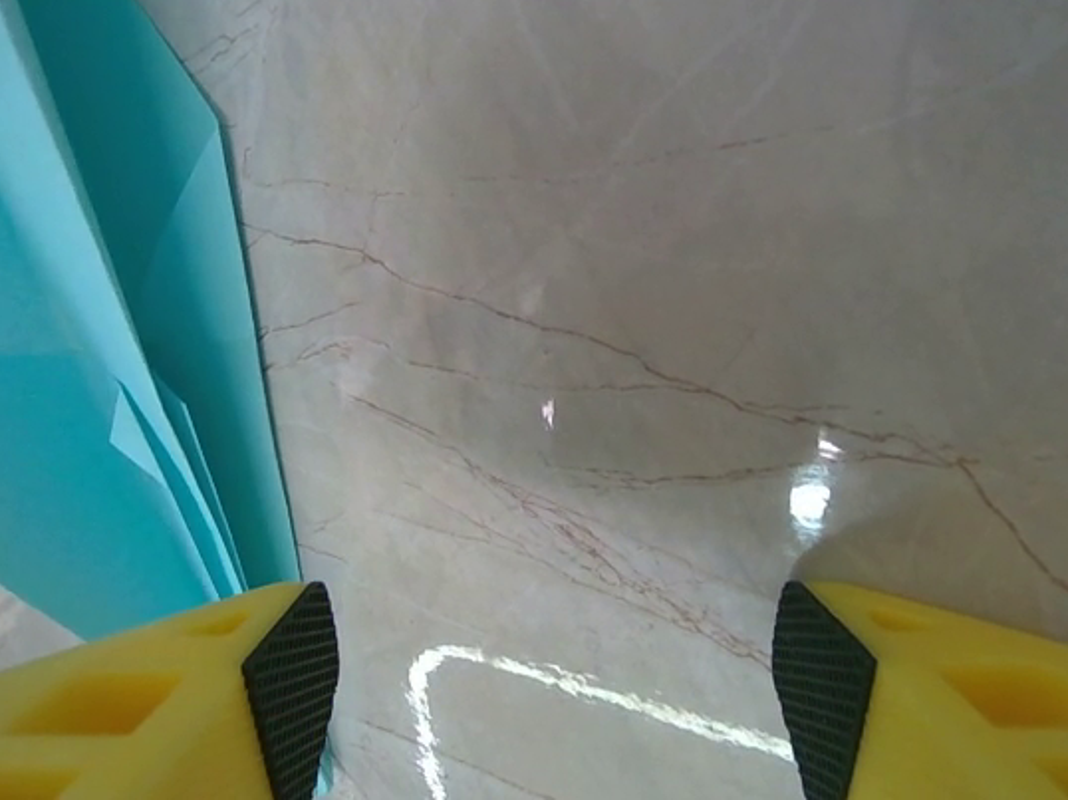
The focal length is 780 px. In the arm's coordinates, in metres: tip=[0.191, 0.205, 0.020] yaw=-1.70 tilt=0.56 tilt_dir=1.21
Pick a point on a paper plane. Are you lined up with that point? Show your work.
Paper plane: pixel (56, 346)
Where the gripper would land: (609, 558)
Gap right in the picture ~ -0.097 m
Gap up in the picture ~ 0.019 m
Picture right, in the arm's axes = (cos(yaw), sin(yaw)) = (cos(-1.70), sin(-1.70)) = (-0.129, -0.992)
Picture up, in the arm's axes = (-sin(yaw), cos(yaw)) = (0.992, -0.129)
Move = gap right * picture right + gap up * picture up = -0.097 * (-0.129, -0.992) + 0.019 * (0.992, -0.129) = (0.031, 0.094) m
Target = tip + move = (0.191, 0.205) + (0.031, 0.094) = (0.222, 0.299) m
Distance to move = sqrt(0.031**2 + 0.094**2) = 0.099 m
Lined up (within 0.02 m)? 0.099 >= 0.02, so no
